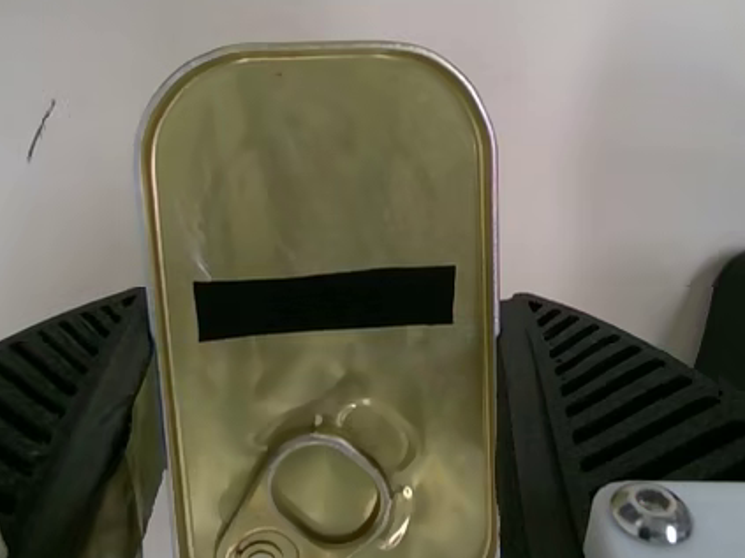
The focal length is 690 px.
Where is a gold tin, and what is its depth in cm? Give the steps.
Location: (328, 224)
Edge pixels: (159, 347), (494, 335)
Apparent size = √((494 − 159)² + (347 − 335)²) = 335 px
Actual size ≈ 5.6 cm
Depth = focal length × actual size / apparent size = 690 × 5.6 / 335 = 11.5 cm
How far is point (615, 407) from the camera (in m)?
0.091
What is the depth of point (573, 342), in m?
0.109
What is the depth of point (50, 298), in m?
0.248
